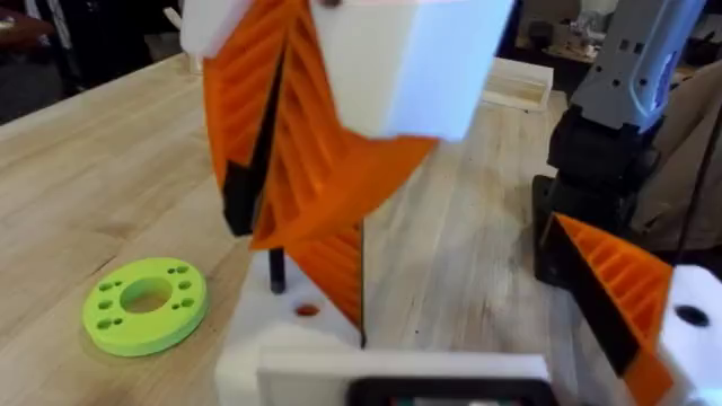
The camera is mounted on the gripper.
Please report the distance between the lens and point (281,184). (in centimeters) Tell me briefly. Roughly 12.8 cm from the viewpoint.
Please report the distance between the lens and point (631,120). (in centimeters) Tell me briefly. Roughly 35.5 cm from the viewpoint.
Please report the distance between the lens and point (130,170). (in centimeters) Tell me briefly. Roughly 49.1 cm from the viewpoint.
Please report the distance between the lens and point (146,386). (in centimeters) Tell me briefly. Roughly 28.6 cm from the viewpoint.
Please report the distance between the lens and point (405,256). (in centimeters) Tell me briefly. Roughly 41.3 cm from the viewpoint.
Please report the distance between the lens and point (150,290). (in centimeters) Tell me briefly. Roughly 34.2 cm from the viewpoint.
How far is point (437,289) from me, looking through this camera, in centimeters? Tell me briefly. Looks like 38.2 cm.
